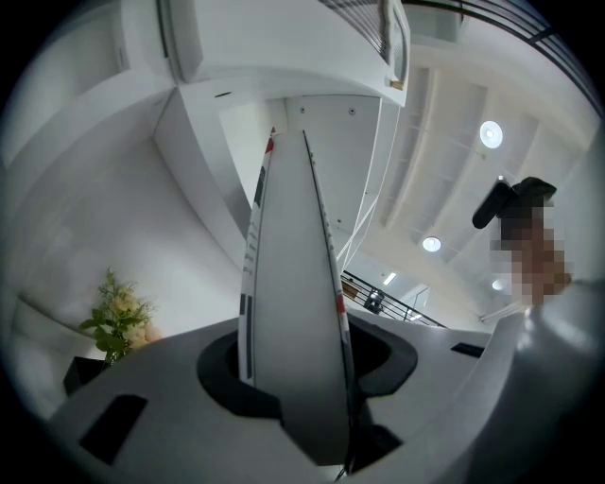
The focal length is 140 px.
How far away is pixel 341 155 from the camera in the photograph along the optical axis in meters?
0.301

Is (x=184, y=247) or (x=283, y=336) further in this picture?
(x=184, y=247)

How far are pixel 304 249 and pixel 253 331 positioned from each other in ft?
0.172

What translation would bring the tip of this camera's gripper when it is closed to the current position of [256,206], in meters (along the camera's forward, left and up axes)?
(-0.016, 0.041, 0.077)

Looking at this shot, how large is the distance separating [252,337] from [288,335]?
1.8 centimetres

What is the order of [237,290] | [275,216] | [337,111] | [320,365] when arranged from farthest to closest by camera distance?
[237,290], [337,111], [275,216], [320,365]

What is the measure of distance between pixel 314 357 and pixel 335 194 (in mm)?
401

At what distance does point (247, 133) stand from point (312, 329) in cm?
34.5

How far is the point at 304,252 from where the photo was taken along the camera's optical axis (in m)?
0.081

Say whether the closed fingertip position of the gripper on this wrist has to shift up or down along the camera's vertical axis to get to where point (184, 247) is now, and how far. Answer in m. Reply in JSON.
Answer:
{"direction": "up", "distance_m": 0.041}

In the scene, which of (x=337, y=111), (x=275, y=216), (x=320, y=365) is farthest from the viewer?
(x=337, y=111)

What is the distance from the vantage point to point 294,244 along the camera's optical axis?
83 mm

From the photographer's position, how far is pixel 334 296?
7.0cm

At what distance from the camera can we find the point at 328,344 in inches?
2.37

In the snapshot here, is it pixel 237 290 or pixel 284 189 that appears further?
pixel 237 290

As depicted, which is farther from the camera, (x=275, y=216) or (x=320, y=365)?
(x=275, y=216)

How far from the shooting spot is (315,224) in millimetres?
89

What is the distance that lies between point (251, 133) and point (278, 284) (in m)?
0.325

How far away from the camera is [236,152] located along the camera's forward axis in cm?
25.1

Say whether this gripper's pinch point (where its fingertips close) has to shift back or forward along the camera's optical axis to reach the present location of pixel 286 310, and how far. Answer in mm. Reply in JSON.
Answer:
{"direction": "back", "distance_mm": 42}

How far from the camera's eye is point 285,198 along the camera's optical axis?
97 millimetres

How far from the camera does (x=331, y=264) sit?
7.7 centimetres

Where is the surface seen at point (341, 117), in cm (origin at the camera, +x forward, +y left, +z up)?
(23.6, -7.7, 25.7)

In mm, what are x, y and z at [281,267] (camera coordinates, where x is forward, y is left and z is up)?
(78, 13, -15)

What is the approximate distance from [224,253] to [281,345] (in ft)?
1.221

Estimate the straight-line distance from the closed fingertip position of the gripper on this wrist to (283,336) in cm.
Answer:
5.1

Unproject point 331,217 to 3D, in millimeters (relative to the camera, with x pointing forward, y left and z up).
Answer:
(472, -90, 79)
